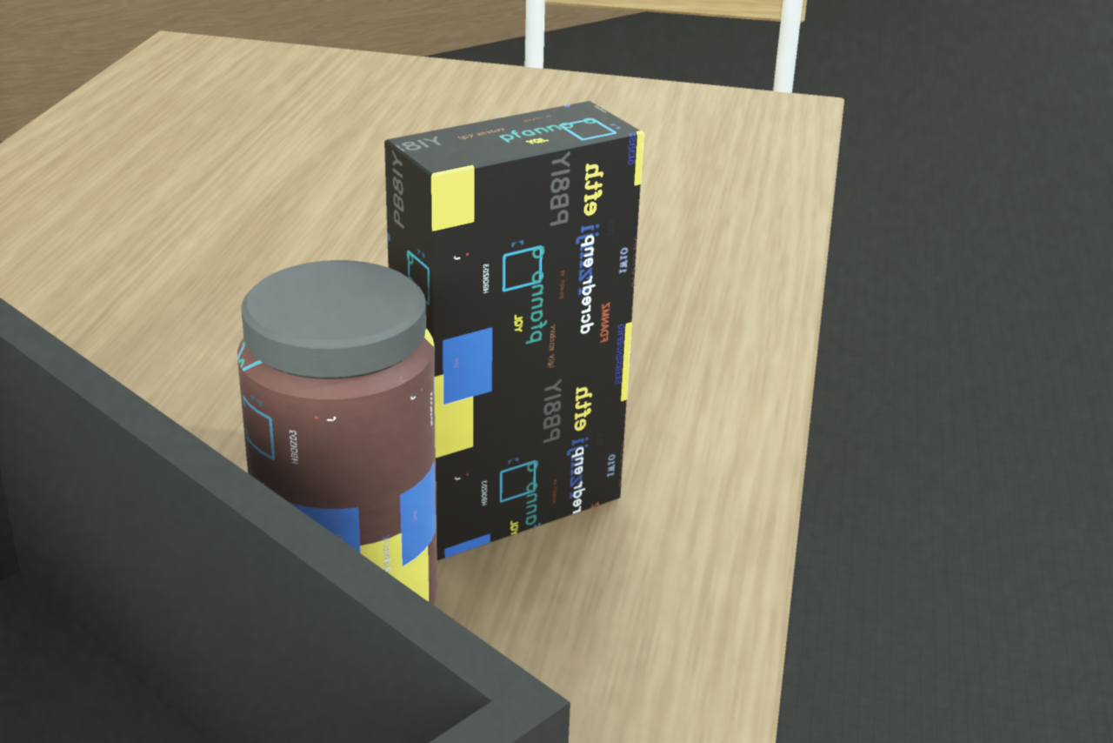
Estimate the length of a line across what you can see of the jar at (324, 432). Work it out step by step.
True size: about 6.7 cm
Edge pixels: (244, 434), (435, 431)
Size in pixels = sqrt((435 - 244)^2 + (434 - 431)^2) = 191 px
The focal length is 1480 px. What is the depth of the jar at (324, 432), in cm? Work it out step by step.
Distance from the camera = focal length * true size / size in pixels = 1480 * 6.7 / 191 = 51.9 cm
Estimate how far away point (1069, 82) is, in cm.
391.1
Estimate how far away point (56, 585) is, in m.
0.566
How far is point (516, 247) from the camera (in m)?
0.557
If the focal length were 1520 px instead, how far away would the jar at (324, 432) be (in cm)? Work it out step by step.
Distance from the camera = focal length * true size / size in pixels = 1520 * 6.7 / 191 = 53.3 cm
